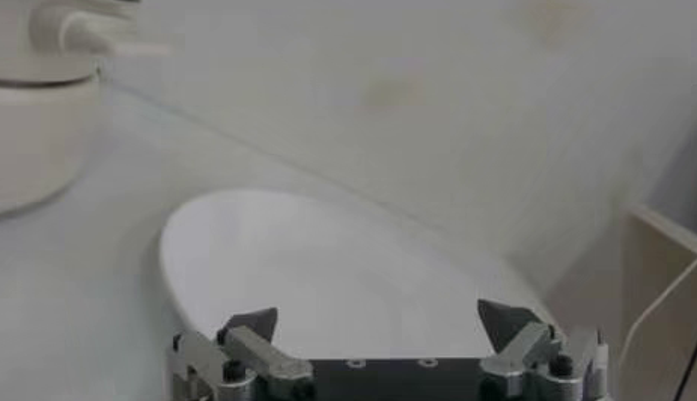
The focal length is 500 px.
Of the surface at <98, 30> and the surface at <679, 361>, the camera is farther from the surface at <679, 361>.
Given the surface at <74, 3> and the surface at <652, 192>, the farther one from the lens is the surface at <652, 192>.
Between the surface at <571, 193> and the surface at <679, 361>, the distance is 25 centimetres.
